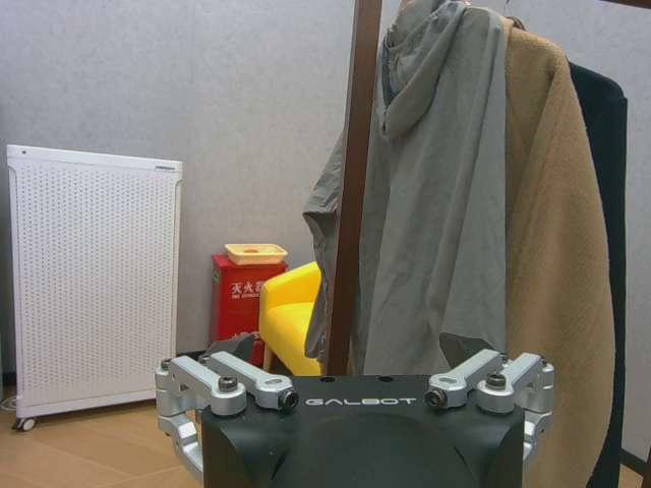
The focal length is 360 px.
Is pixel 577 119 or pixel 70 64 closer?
pixel 577 119

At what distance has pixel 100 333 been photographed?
1.16m

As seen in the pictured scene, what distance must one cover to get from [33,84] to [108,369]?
973mm

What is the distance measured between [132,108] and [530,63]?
1.31m

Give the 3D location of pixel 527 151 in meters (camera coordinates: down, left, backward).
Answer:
(-0.094, -0.211, -0.355)

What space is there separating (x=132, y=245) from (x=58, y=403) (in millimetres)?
575

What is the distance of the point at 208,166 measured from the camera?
1437 mm

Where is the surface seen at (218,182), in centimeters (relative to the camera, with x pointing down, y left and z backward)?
(-25.9, 40.4, -146.9)

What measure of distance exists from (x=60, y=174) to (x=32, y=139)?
0.967ft

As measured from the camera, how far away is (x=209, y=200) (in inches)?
57.64

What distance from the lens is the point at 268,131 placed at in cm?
151.9

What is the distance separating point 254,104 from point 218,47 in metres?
0.24

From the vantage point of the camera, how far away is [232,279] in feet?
4.51

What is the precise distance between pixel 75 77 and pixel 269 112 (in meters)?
0.69

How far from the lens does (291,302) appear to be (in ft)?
4.43

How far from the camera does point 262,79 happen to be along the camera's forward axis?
1464 millimetres

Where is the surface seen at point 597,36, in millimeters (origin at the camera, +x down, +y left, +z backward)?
(-740, -992, -1259)

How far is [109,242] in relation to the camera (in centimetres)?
111.2

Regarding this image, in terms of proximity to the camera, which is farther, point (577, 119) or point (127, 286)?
point (127, 286)

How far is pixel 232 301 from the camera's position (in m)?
1.39
